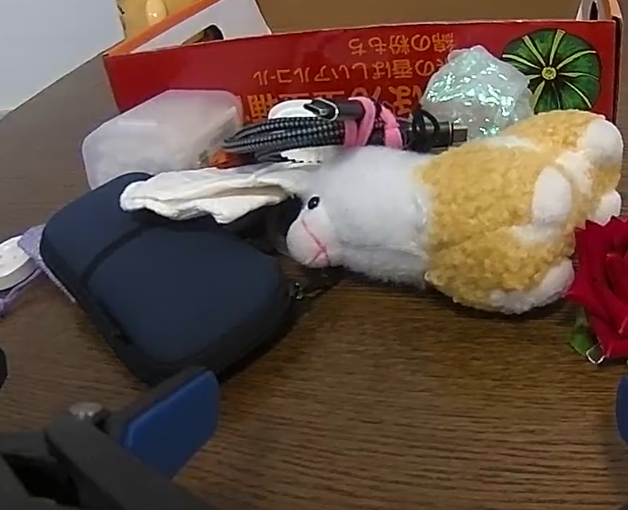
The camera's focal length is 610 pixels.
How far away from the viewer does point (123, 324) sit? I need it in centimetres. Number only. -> 22.5
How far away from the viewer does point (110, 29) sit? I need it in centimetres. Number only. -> 103.6
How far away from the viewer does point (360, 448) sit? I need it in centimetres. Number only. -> 19.0
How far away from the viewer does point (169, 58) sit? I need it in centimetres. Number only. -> 37.6
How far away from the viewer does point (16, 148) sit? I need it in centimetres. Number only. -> 51.5
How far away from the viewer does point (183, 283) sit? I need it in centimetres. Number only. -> 23.4
